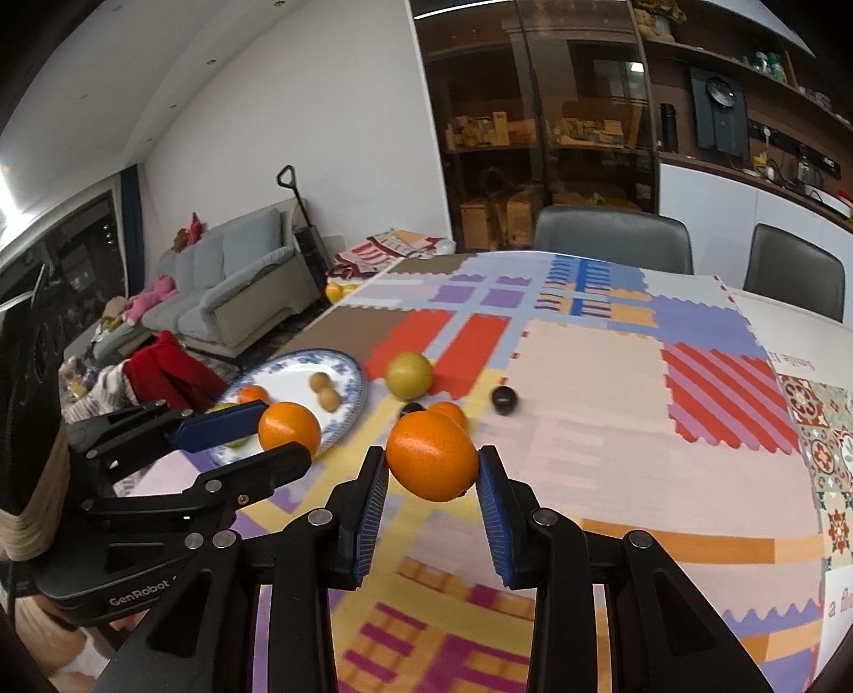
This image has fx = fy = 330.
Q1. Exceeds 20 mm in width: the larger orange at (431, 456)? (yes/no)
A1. Yes

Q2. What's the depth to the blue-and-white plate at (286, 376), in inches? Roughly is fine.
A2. About 16 in

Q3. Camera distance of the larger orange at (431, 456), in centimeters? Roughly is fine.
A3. About 10 cm

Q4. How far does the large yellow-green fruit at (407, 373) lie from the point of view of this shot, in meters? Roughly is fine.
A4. About 0.33 m

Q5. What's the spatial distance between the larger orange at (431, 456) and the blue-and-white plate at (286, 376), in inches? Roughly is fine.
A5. About 15 in

